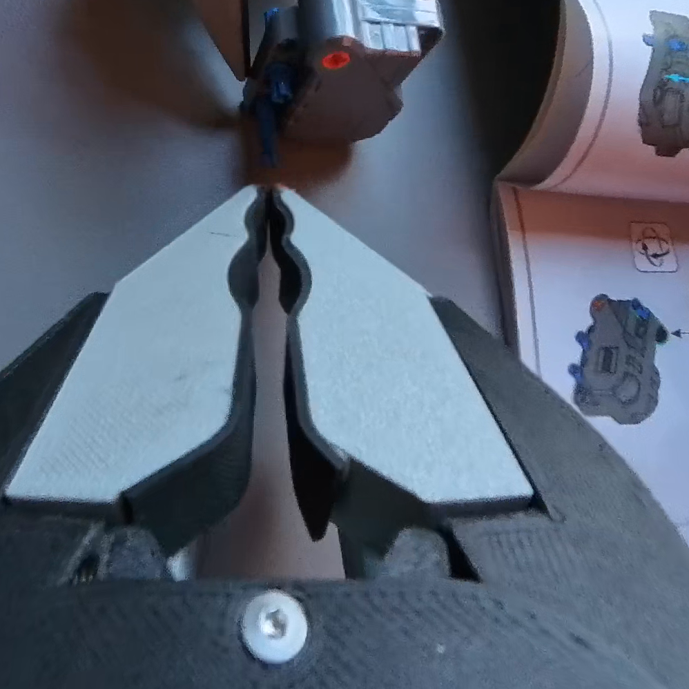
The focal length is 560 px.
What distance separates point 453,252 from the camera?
17.1 cm

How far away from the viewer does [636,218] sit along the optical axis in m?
0.19

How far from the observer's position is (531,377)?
88 mm

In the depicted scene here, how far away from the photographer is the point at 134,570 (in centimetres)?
6.0

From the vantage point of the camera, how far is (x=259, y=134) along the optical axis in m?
0.15

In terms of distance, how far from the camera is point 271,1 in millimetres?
156

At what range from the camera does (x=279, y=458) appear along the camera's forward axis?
5.86 inches

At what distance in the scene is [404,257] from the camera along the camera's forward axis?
0.543 ft
